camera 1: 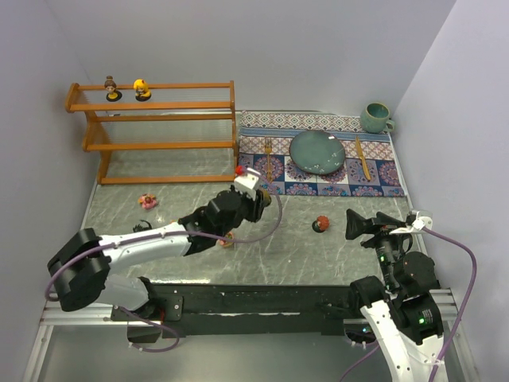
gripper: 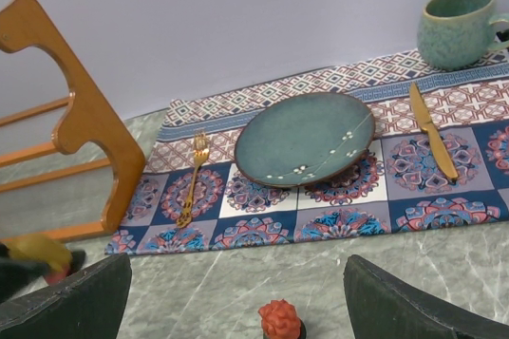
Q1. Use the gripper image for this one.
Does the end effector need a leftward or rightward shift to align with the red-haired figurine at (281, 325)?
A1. Right.

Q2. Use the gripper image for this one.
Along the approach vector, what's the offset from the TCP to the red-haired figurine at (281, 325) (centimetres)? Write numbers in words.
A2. Seven centimetres.

